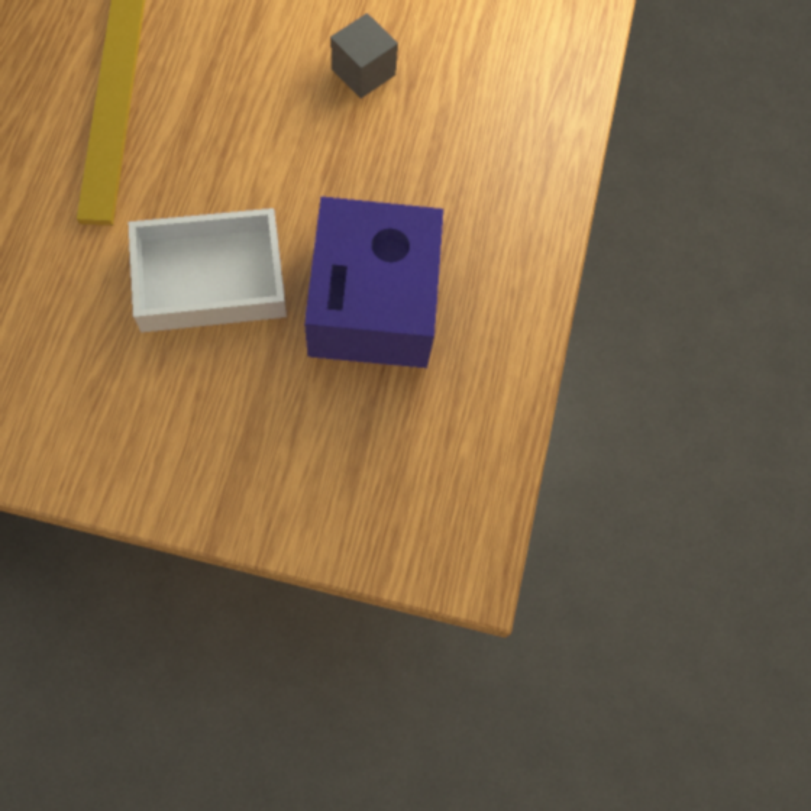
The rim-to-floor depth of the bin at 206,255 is 23 millimeters.
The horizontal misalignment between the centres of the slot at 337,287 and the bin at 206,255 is 105 millimeters.
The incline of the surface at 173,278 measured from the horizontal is 0 deg.
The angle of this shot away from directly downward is 20 deg.
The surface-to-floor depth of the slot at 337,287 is 21 millimeters.
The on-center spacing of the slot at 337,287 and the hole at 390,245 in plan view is 51 millimeters.
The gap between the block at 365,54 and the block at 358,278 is 134 millimeters.
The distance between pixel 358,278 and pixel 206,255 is 137 millimeters.
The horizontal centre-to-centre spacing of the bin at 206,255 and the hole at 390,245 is 137 millimeters.
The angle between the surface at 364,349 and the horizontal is 90 deg.
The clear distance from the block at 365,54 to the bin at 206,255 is 141 millimeters.
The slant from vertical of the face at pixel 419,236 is 90 deg.
